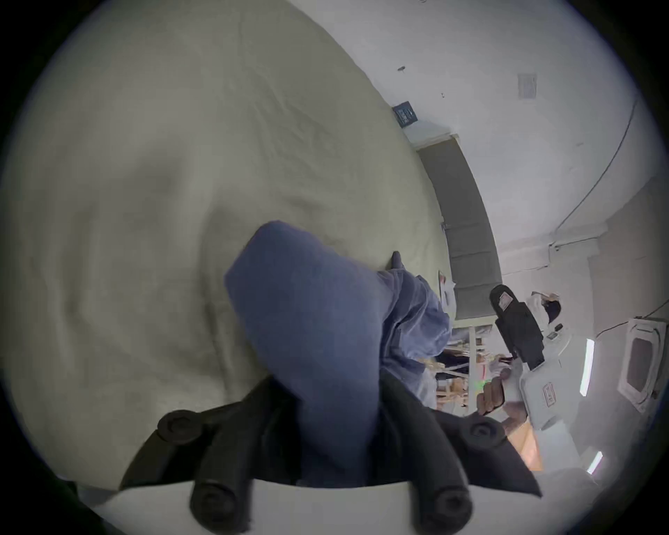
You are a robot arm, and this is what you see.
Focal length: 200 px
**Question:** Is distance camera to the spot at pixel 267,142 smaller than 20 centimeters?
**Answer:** Yes.

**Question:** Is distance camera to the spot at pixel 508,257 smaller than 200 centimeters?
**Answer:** No.

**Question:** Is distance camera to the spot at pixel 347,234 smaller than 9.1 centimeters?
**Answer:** No.

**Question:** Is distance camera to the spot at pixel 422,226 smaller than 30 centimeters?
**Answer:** No.

